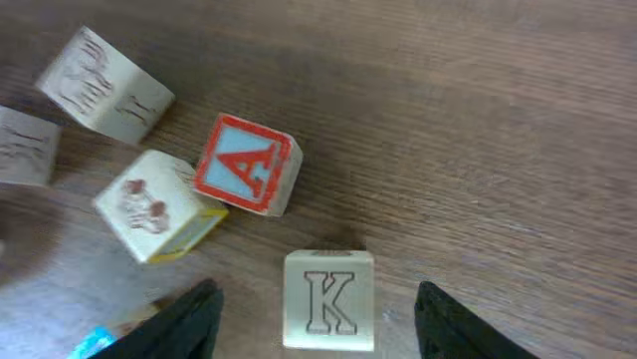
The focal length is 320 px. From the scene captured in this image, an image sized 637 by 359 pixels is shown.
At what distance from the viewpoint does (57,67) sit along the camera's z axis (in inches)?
5.19

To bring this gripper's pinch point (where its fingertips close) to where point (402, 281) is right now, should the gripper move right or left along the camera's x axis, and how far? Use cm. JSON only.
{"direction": "right", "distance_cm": 3.8}

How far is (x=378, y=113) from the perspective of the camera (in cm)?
15.2

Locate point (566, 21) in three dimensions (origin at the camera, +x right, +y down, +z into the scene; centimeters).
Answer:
(11.8, -7.3, 15.0)

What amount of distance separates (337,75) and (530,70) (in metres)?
0.089

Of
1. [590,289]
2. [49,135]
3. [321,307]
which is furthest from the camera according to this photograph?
[49,135]

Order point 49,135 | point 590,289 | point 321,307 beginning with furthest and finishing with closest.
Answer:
point 49,135 → point 590,289 → point 321,307

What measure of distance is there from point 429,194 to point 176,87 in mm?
134

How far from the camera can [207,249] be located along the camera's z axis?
0.150 meters

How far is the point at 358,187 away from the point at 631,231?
0.382 feet

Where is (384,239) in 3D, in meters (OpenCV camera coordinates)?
(0.031, 0.027, 0.144)

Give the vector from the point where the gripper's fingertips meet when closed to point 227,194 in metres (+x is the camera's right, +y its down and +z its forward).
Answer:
(-0.032, -0.029, 0.024)

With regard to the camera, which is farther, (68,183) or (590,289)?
(68,183)

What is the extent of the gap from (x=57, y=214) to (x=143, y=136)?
2.29 inches

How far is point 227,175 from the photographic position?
4.71 inches

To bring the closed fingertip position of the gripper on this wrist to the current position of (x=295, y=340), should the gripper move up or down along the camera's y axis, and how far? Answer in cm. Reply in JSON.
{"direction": "down", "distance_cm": 2.0}

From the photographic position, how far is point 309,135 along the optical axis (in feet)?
0.504

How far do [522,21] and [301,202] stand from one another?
5.33 inches

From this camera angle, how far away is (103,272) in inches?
6.01

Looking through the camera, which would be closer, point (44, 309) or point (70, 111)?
point (70, 111)

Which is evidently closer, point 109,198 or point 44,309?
point 109,198

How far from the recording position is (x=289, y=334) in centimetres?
11.0

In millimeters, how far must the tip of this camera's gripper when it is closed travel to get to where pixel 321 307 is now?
18

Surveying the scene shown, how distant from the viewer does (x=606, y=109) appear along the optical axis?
5.65 inches

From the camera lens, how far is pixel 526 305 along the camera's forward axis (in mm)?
136

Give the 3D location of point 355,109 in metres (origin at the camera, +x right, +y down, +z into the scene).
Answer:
(0.019, -0.033, 0.153)
